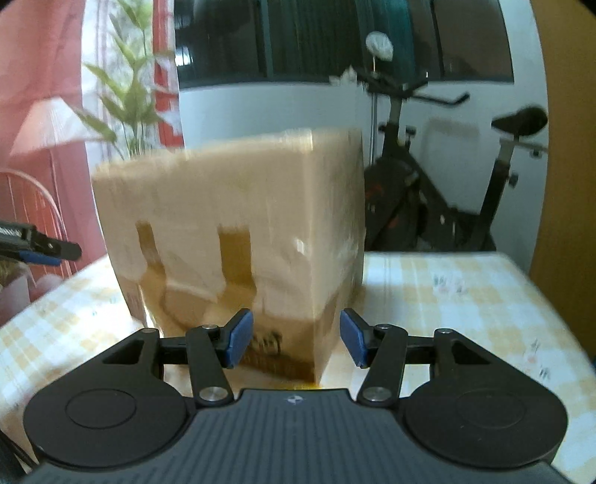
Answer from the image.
Q: closest to cam between the spot at pixel 399,166 and the spot at pixel 137,328? Reply in plain English.
A: Between the spot at pixel 399,166 and the spot at pixel 137,328, the one more in the foreground is the spot at pixel 137,328.
Q: closest to cam between the spot at pixel 463,153 and the spot at pixel 357,27? Reply in plain English.
A: Between the spot at pixel 463,153 and the spot at pixel 357,27, the one more in the foreground is the spot at pixel 463,153.
Q: closest to cam between the spot at pixel 314,309 and the spot at pixel 349,434? Reply in plain English.
A: Between the spot at pixel 314,309 and the spot at pixel 349,434, the one more in the foreground is the spot at pixel 349,434.
Q: Determine the distance from the spot at pixel 203,220 to the spot at pixel 357,27. In inches, please. Reply in plain English.
A: The spot at pixel 203,220 and the spot at pixel 357,27 sit about 77.4 inches from each other.
Q: depth from camera for the spot at pixel 203,220
In inches, please. Reply in plain English.
A: Measured from the camera, the spot at pixel 203,220 is 8.0 inches away.
